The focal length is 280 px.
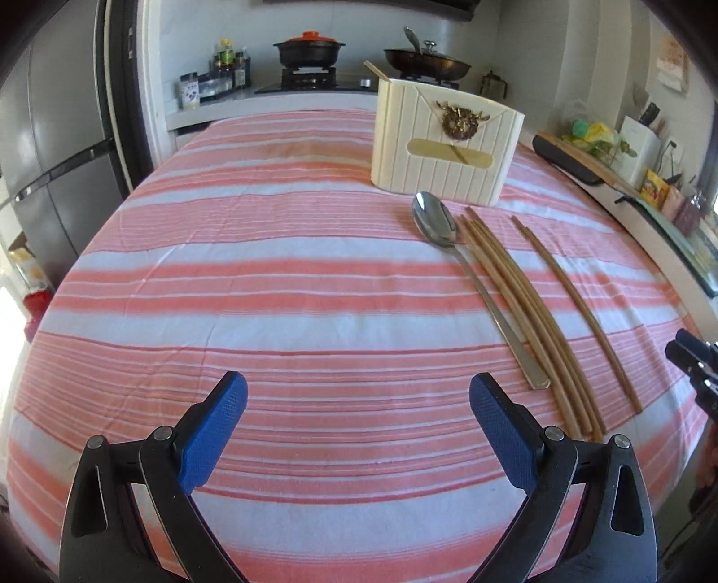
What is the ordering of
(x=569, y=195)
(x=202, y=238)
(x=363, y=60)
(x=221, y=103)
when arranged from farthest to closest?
(x=363, y=60) > (x=221, y=103) > (x=569, y=195) > (x=202, y=238)

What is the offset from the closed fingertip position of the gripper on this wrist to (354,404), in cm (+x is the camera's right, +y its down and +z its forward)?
(-0.1, 2.0, 0.4)

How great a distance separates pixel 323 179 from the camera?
0.30 metres

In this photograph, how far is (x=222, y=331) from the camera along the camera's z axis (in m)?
0.16

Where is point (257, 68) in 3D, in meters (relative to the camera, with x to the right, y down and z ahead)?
(-0.432, -0.993, 0.844)

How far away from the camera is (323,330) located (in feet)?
0.54

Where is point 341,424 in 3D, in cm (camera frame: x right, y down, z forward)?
(-0.7, 6.3, 12.6)

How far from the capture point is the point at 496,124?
0.712 ft

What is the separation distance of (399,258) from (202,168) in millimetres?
318

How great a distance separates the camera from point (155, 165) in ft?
1.82

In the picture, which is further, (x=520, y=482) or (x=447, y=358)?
(x=447, y=358)

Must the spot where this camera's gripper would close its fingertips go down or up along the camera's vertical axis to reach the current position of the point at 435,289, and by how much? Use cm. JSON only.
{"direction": "up", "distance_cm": 4.0}

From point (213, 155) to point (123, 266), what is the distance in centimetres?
26.1

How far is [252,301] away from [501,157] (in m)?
0.28

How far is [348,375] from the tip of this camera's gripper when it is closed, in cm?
1.7

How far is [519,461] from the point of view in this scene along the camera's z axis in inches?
2.42

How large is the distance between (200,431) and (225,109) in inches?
30.58

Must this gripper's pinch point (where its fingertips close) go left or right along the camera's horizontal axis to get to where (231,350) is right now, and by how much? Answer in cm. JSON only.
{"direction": "left", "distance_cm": 7.2}

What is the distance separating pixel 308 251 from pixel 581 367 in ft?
0.76

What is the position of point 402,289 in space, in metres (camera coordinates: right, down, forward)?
(0.032, -0.005, 0.192)

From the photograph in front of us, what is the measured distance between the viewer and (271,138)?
1.353 feet

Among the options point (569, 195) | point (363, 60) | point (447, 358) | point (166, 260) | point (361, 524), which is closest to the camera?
point (361, 524)

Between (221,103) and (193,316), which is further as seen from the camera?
(221,103)

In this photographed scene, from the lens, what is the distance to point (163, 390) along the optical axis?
0.406ft

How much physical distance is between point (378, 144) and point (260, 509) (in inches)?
12.50

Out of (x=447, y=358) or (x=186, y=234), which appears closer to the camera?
(x=447, y=358)

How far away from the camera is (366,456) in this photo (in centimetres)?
11.5
